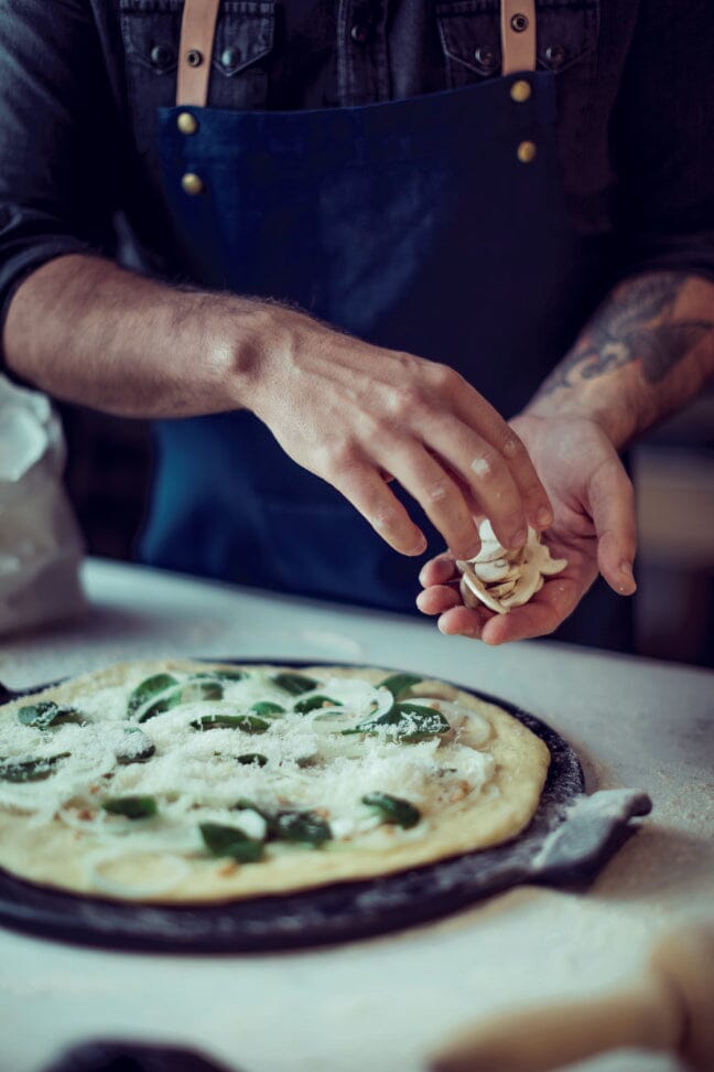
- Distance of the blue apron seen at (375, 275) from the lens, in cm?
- 102.1 cm
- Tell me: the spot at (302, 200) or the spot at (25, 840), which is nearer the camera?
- The spot at (25, 840)
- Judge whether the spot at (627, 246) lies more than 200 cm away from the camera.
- No
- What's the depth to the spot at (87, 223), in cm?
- 106.1 cm
